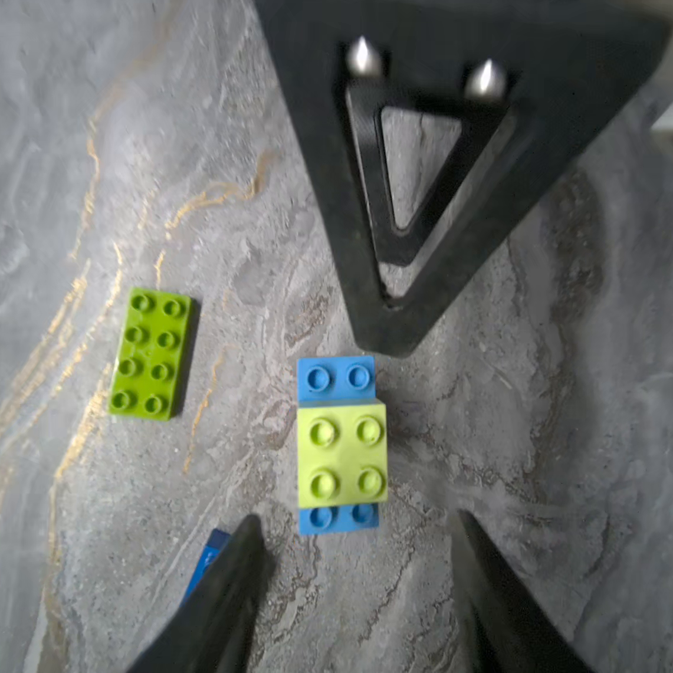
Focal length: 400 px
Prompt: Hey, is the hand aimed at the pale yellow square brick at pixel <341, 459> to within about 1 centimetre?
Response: Nope

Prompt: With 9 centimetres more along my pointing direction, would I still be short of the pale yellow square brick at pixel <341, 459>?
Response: Nope

